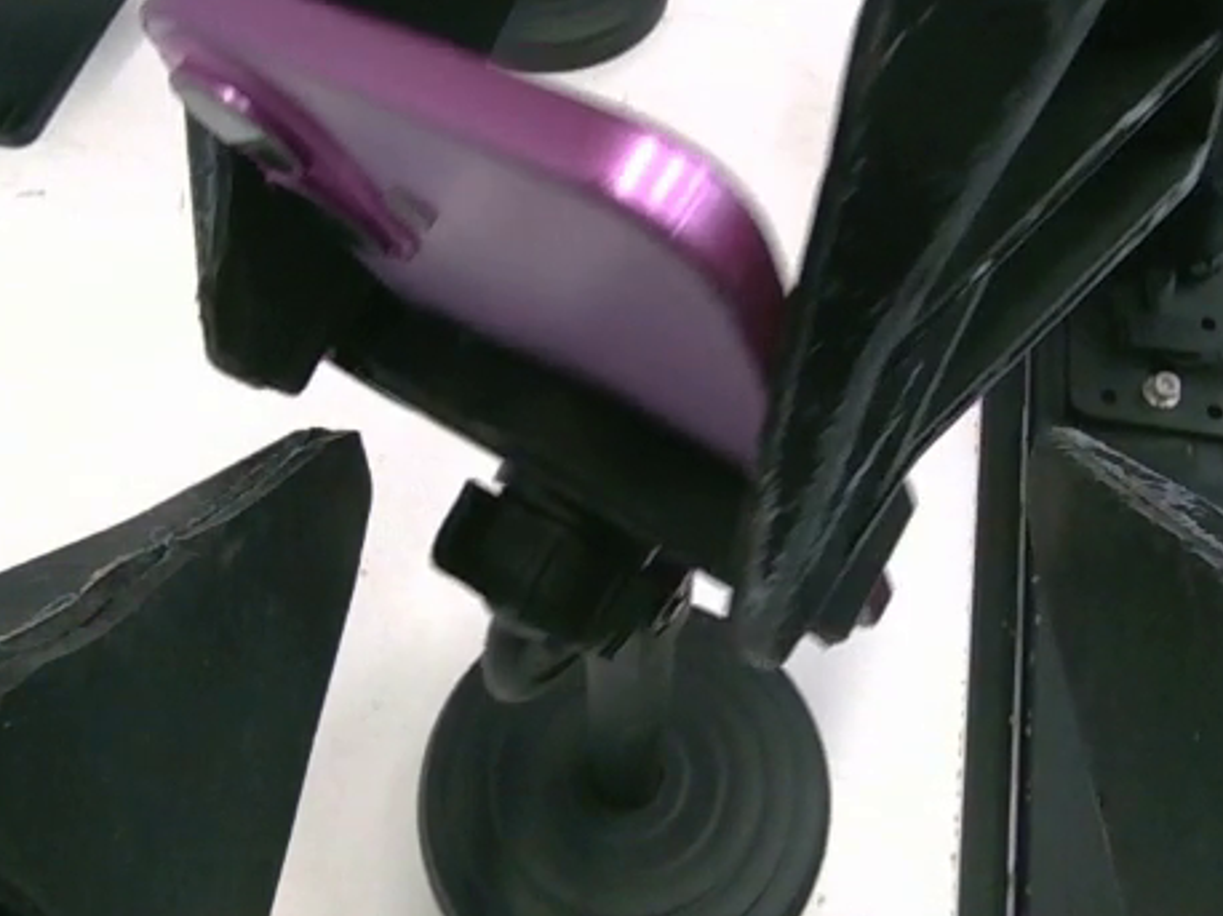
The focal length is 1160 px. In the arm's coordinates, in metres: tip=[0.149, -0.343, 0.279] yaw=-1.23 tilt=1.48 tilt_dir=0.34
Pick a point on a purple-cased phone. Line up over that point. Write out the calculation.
Purple-cased phone: pixel (551, 222)
Going straight down, the gripper lands at: (691, 461)
Offset right in the image ≈ -0.012 m
Offset up in the image ≈ -0.005 m, after correcting for the viewing angle (in raw pixels, the point is above the landing spot)
Image right, in the arm's axes = (cos(yaw), sin(yaw)) = (cos(-1.23), sin(-1.23)) = (0.334, -0.942)
Image up, in the arm's axes = (-sin(yaw), cos(yaw)) = (0.942, 0.334)
Move = offset right × image right + offset up × image up = -0.012 × (0.334, -0.942) + (-0.005) × (0.942, 0.334) = (-0.009, 0.010) m
New position = tip + move = (0.149, -0.343) + (-0.009, 0.010) = (0.140, -0.333) m
Distance to move = √((-0.009)² + 0.010²) = 0.013 m
Lined up already (within 0.02 m)? 0.013 < 0.02, so yes
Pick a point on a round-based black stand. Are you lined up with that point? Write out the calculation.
Round-based black stand: pixel (628, 791)
Going straight down, the gripper lands at: (691, 461)
Offset right in the image ≈ -0.019 m
Offset up in the image ≈ 0.004 m
Image right, in the arm's axes = (cos(yaw), sin(yaw)) = (cos(-1.23), sin(-1.23)) = (0.334, -0.942)
Image up, in the arm's axes = (-sin(yaw), cos(yaw)) = (0.942, 0.334)
Move = offset right × image right + offset up × image up = -0.019 × (0.334, -0.942) + 0.004 × (0.942, 0.334) = (-0.003, 0.019) m
New position = tip + move = (0.149, -0.343) + (-0.003, 0.019) = (0.146, -0.324) m
Distance to move = √((-0.003)² + 0.019²) = 0.019 m
Lined up (within 0.02 m)? 0.019 < 0.02, so yes
